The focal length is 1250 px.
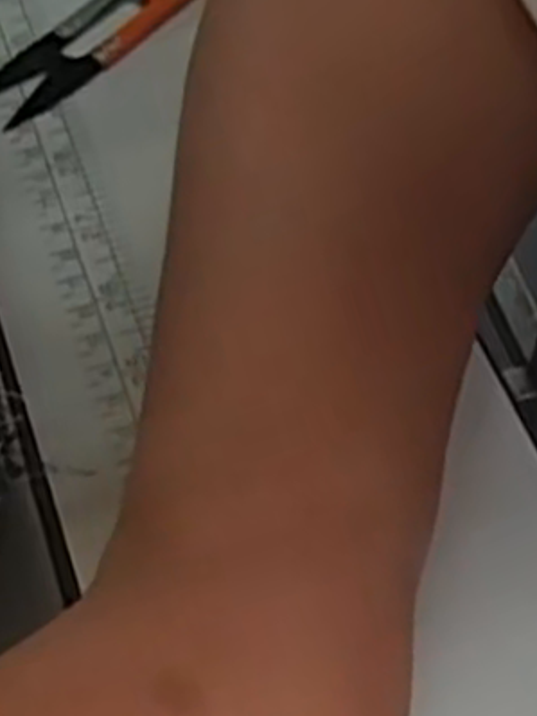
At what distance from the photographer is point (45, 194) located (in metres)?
0.353

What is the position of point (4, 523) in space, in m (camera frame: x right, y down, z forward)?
(-0.061, 0.038, 0.285)

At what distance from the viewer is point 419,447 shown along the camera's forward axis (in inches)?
10.23

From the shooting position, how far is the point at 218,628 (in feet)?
0.728

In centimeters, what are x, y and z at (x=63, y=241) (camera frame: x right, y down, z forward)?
(-5.6, -3.2, 34.5)

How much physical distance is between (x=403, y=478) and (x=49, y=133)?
17.0cm

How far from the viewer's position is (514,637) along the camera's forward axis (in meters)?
0.280

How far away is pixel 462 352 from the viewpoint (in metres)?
0.286

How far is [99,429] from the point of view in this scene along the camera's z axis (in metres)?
0.311

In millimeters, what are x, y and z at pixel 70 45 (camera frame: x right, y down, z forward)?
(-59, -93, 382)

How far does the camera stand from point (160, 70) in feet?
1.241

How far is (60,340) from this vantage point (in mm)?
325

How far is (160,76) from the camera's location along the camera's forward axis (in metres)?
0.377
